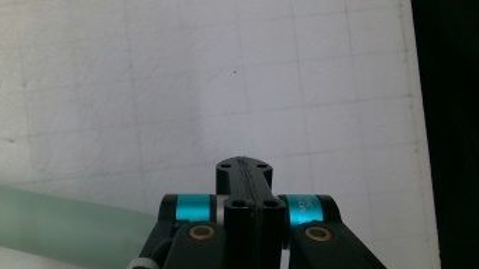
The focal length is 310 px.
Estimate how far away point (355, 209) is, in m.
0.131
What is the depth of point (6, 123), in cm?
13.3
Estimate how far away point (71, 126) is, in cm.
13.2
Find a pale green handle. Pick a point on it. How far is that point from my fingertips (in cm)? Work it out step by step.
Where the fingertips would meet: pixel (237, 189), depth ≈ 11.4 cm
Pale green handle: pixel (89, 235), depth ≈ 10.2 cm
Forward = object depth - fingertip depth = 10.2 - 11.4 = -1.2 cm
Right of the fingertips ≈ -5.0 cm
Down from the fingertips ≈ 1.5 cm
Total distance = √(forward² + right² + down²) = √((-1.2)² + (-5.0)² + 1.5²) = 5.4 cm
